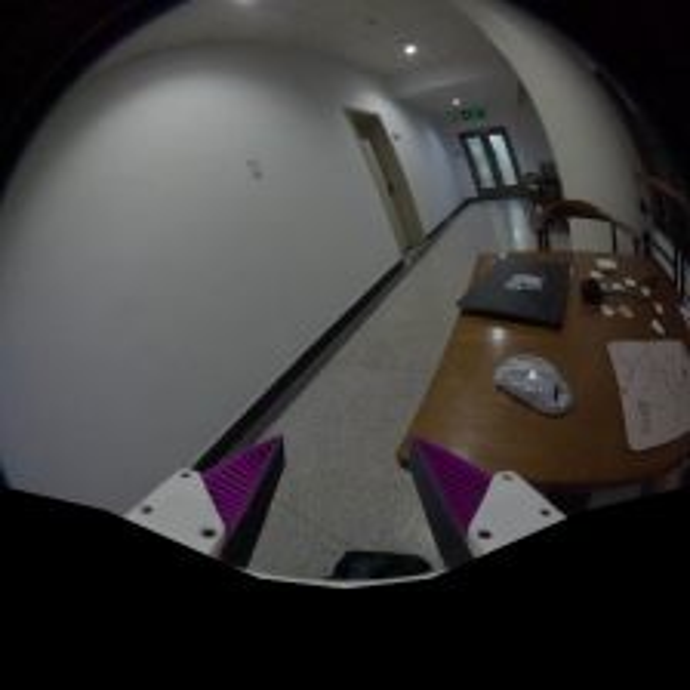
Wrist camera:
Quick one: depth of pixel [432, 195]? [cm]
398.2cm.

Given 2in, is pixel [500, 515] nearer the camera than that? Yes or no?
No.

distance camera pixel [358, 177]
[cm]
239.4cm.

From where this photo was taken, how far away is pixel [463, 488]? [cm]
9.1cm.

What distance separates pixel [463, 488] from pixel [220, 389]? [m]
1.663m.

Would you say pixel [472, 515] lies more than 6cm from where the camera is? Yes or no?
Yes.

